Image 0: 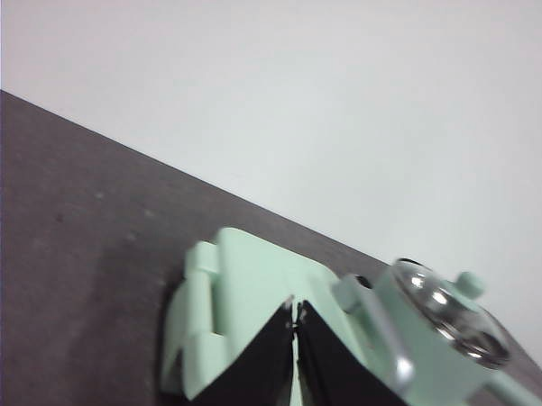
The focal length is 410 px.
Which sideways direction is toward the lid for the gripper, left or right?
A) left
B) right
B
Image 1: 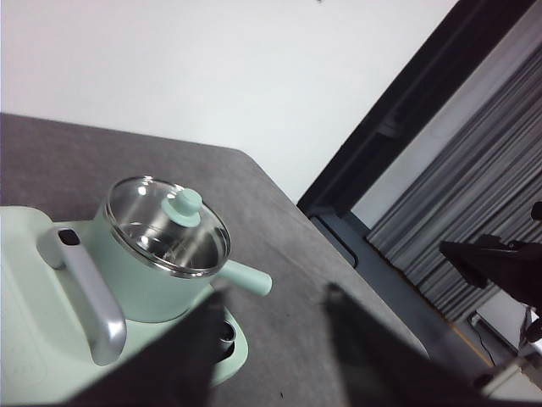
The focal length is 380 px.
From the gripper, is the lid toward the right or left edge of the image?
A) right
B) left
B
